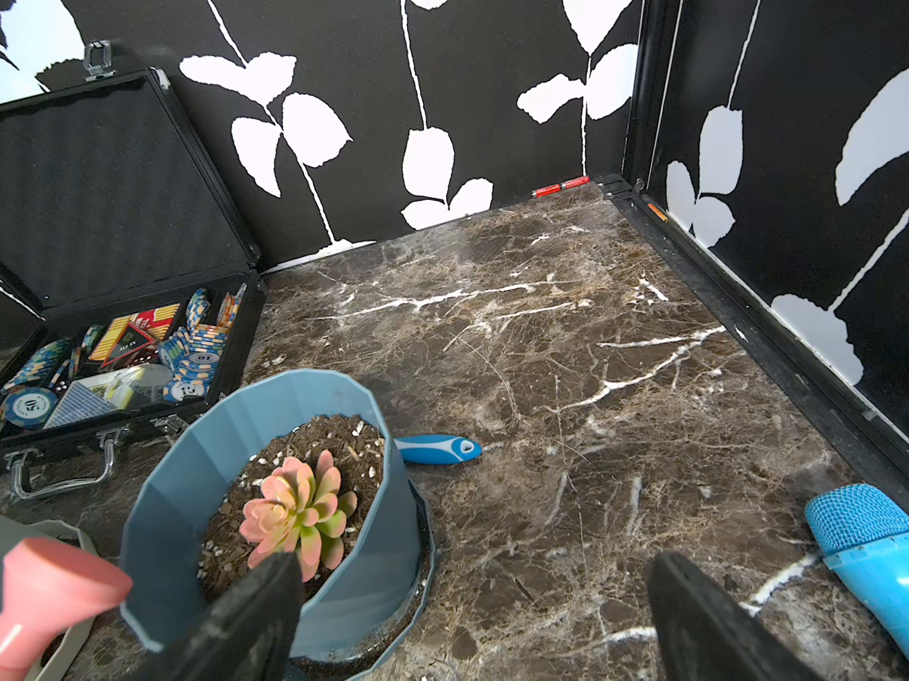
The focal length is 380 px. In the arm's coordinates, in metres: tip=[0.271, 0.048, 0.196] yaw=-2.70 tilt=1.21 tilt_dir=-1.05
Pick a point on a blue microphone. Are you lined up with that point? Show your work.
Blue microphone: pixel (882, 557)
Spot straight below the gripper: (531, 659)
Offset right in the picture ≈ 0.188 m
Offset up in the picture ≈ 0.036 m
Picture right, in the arm's axes = (cos(yaw), sin(yaw)) = (cos(-2.70), sin(-2.70)) = (-0.904, -0.427)
Picture up, in the arm's axes = (-sin(yaw), cos(yaw)) = (0.427, -0.904)
Move = offset right × picture right + offset up × picture up = 0.188 × (-0.904, -0.427) + 0.036 × (0.427, -0.904) = (-0.155, -0.113) m
Goal = tip + move = (0.271, 0.048) + (-0.155, -0.113) = (0.116, -0.065) m
Distance to move = √((-0.155)² + (-0.113)²) = 0.192 m
Lined up (within 0.02 m)? 0.192 ≥ 0.02, so no
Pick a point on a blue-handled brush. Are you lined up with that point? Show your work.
Blue-handled brush: pixel (438, 450)
Spot straight below the gripper: (531, 659)
Offset right in the picture ≈ -0.062 m
Offset up in the picture ≈ 0.129 m
Picture right, in the arm's axes = (cos(yaw), sin(yaw)) = (cos(-2.70), sin(-2.70)) = (-0.904, -0.427)
Picture up, in the arm's axes = (-sin(yaw), cos(yaw)) = (0.427, -0.904)
Move = offset right × picture right + offset up × picture up = -0.062 × (-0.904, -0.427) + 0.129 × (0.427, -0.904) = (0.111, -0.090) m
Goal = tip + move = (0.271, 0.048) + (0.111, -0.090) = (0.382, -0.042) m
Distance to move = √(0.111² + (-0.090)²) = 0.143 m
Lined up (within 0.02 m)? 0.143 ≥ 0.02, so no
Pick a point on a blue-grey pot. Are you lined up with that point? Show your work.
Blue-grey pot: pixel (363, 592)
Spot straight below the gripper: (531, 659)
Offset right in the picture ≈ -0.071 m
Offset up in the picture ≈ 0.016 m
Picture right, in the arm's axes = (cos(yaw), sin(yaw)) = (cos(-2.70), sin(-2.70)) = (-0.904, -0.427)
Picture up, in the arm's axes = (-sin(yaw), cos(yaw)) = (0.427, -0.904)
Move = offset right × picture right + offset up × picture up = -0.071 × (-0.904, -0.427) + 0.016 × (0.427, -0.904) = (0.071, 0.016) m
Goal = tip + move = (0.271, 0.048) + (0.071, 0.016) = (0.342, 0.064) m
Distance to move = √(0.071² + 0.016²) = 0.073 m
Lined up (within 0.02 m)? 0.073 ≥ 0.02, so no
